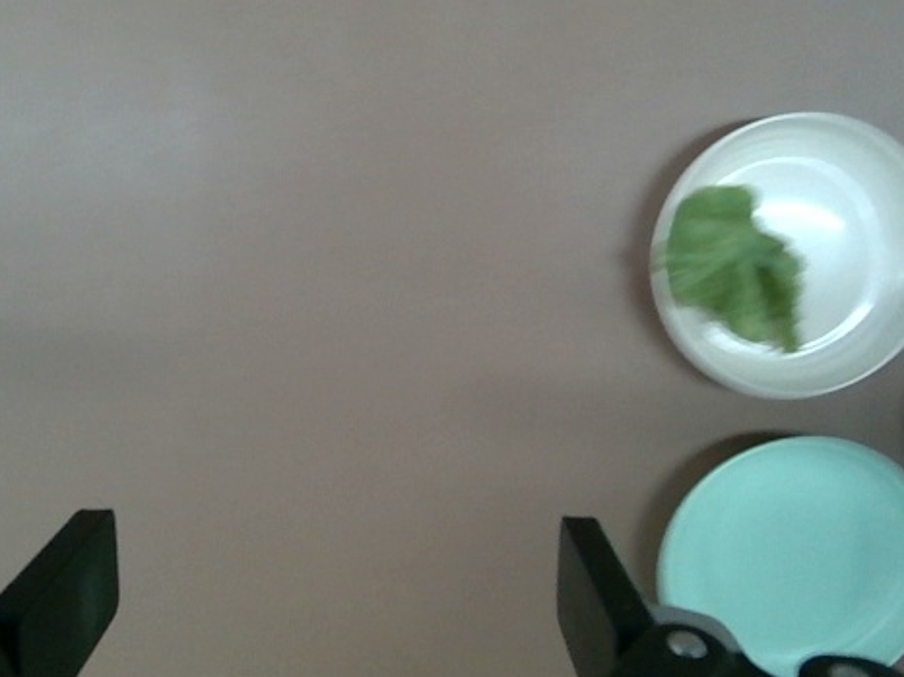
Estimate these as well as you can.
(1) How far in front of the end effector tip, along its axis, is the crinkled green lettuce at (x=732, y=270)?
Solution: 346 millimeters
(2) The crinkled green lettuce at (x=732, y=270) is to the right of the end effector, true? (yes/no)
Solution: yes
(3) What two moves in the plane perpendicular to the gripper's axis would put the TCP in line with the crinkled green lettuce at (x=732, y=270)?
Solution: right 243 millimeters, then up 31 millimeters
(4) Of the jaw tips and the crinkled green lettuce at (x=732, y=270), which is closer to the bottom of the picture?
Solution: the jaw tips
